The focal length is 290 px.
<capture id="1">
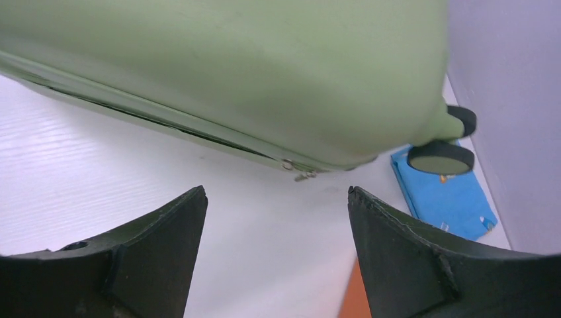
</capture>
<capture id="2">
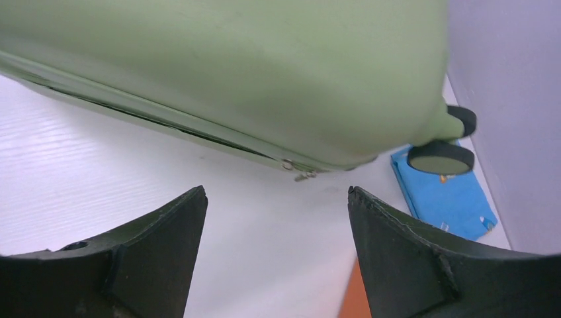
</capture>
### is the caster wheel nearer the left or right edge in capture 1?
right

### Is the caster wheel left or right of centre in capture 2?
right

